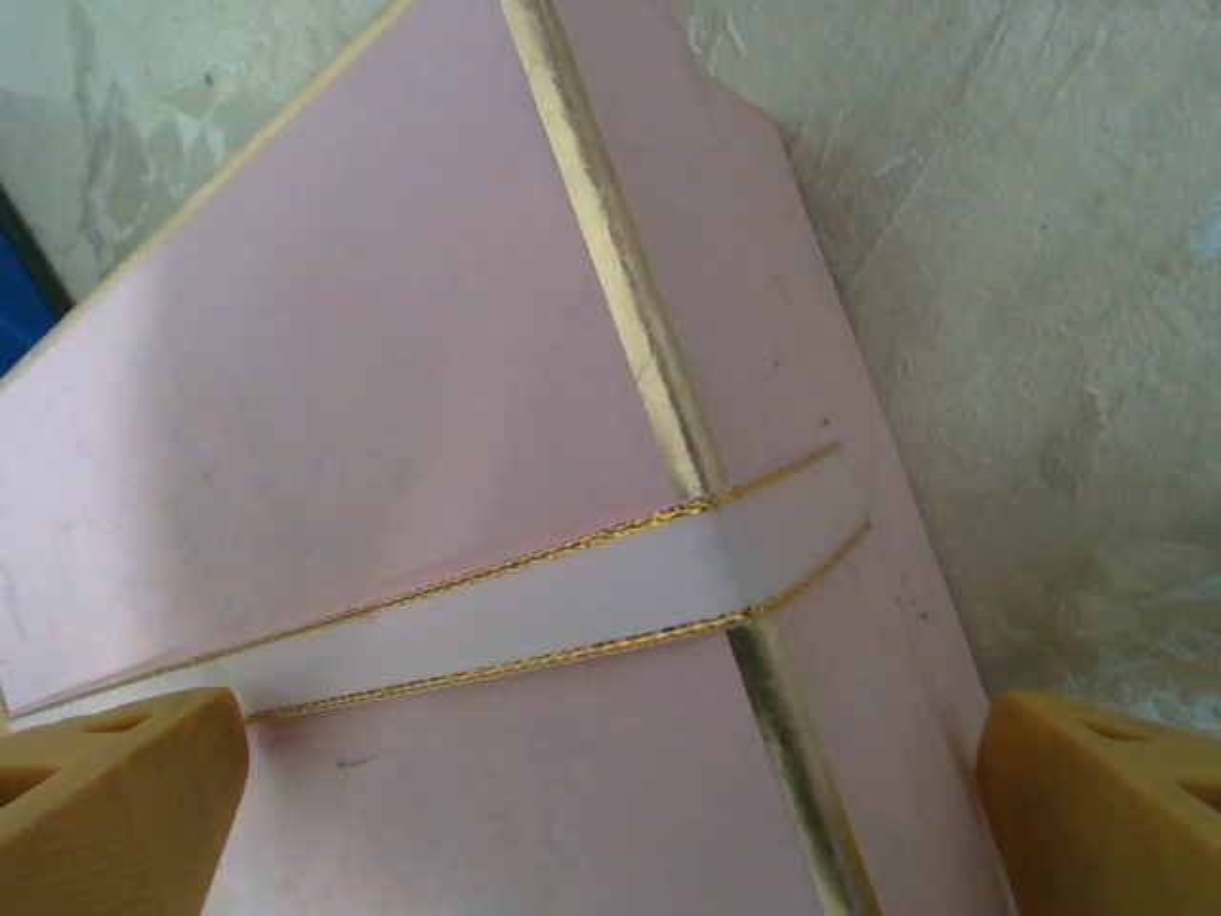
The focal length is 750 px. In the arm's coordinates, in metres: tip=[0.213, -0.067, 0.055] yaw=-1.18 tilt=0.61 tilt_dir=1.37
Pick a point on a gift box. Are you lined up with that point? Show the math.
Gift box: at (468, 447)
Where the gripper would land if it went straight down: (611, 724)
Offset right in the image: about -0.005 m
Offset up in the image: about 0.037 m
Image right, in the arm's axes = (cos(yaw), sin(yaw)) = (cos(-1.18), sin(-1.18)) = (0.381, -0.925)
Image up, in the arm's axes = (-sin(yaw), cos(yaw)) = (0.925, 0.381)
Move = offset right * image right + offset up * image up = -0.005 * (0.381, -0.925) + 0.037 * (0.925, 0.381) = (0.032, 0.019) m
Target = tip + move = (0.213, -0.067) + (0.032, 0.019) = (0.245, -0.048) m
Distance to move = sqrt(0.032^2 + 0.019^2) = 0.037 m
Lined up (within 0.02 m)? 0.037 >= 0.02, so no
